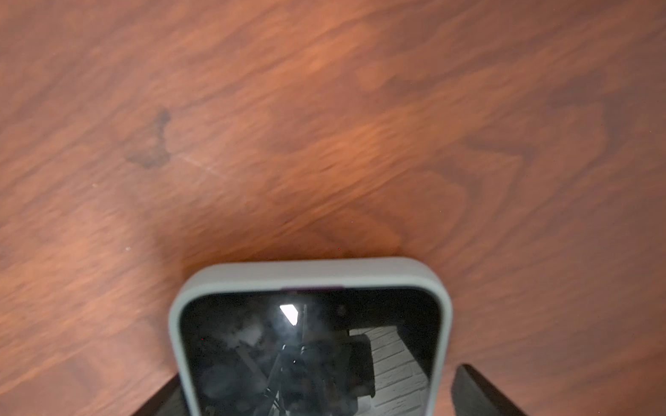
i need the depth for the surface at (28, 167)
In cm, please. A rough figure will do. 7 cm or so.
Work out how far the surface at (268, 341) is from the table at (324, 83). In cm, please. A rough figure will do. Just about 6 cm.
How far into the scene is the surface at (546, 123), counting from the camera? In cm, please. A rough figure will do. It's 7 cm away.
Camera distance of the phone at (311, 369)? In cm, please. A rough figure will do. Around 8 cm.
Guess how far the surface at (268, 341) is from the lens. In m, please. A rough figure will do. 0.08 m or so.
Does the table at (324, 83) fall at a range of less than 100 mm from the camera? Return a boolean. true
